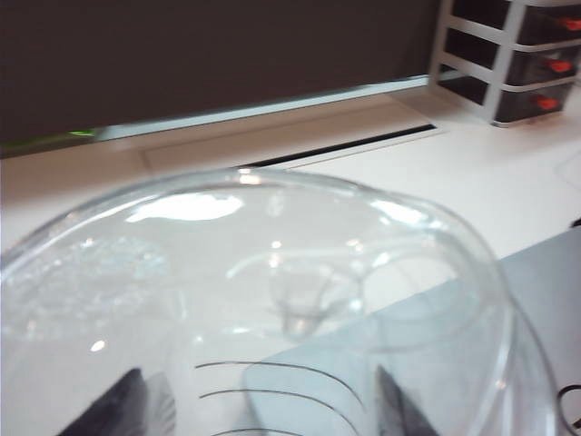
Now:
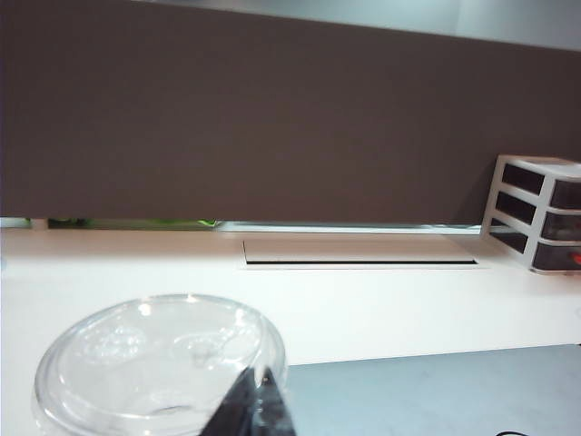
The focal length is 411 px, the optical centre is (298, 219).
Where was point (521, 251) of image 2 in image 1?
[479, 101]
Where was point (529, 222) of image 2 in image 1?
[490, 66]
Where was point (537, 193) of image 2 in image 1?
[501, 26]
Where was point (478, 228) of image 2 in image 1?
[424, 77]
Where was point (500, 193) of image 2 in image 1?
[450, 30]
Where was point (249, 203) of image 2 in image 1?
[135, 96]
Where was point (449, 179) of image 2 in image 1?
[392, 20]
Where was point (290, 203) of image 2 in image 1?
[193, 85]
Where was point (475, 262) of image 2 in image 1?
[432, 126]
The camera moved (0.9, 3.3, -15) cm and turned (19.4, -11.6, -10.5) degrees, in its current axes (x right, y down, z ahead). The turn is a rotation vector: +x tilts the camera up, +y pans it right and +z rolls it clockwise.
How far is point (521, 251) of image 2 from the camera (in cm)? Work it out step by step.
Same point in image 1: (479, 101)
Lens distortion: small
Without the rotation = (479, 101) rotated by (-19.4, 11.6, 10.5) degrees = (591, 284)
Disparity in x = 591 − 521 = 70 px
Pixels from centre = 591 − 298 = 293 px
Depth = (focal length × move right − pixels from centre × move ahead) / disparity = (411 × 0.9 − 293 × (-15)) / 70 = (369.9 − (-4395)) / 70 = 4764.9 / 70 = 68.1 cm
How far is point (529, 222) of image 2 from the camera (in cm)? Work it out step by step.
Same point in image 1: (490, 66)
Lens distortion: small
Without the rotation = (490, 66) rotated by (-19.4, 11.6, 10.5) degrees = (604, 249)
Disparity in x = 604 − 529 = 75 px
Pixels from centre = 604 − 298 = 306 px
Depth = (focal length × move right − pixels from centre × move ahead) / disparity = (411 × 0.9 − 306 × (-15)) / 75 = (369.9 − (-4590)) / 75 = 4959.9 / 75 = 66.1 cm
